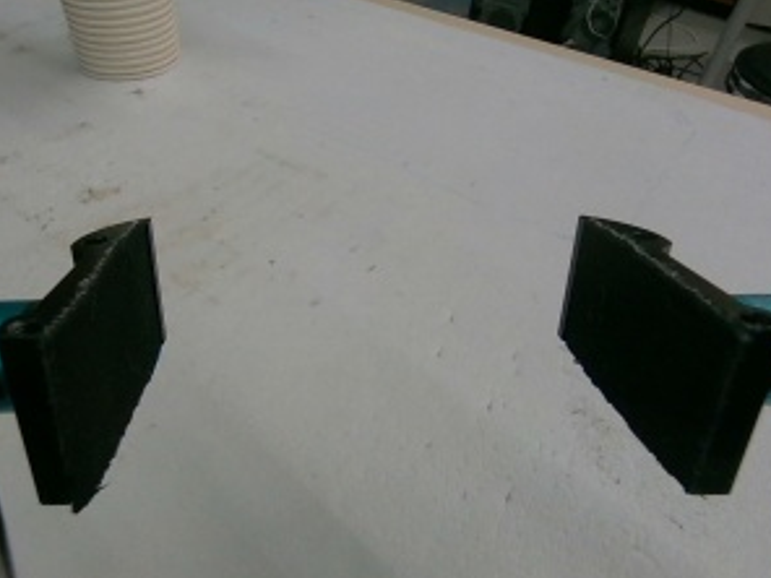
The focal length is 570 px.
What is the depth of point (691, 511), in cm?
17.3
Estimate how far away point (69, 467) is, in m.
0.075
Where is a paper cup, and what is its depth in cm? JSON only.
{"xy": [115, 3], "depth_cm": 35.4}
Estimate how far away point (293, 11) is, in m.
0.482
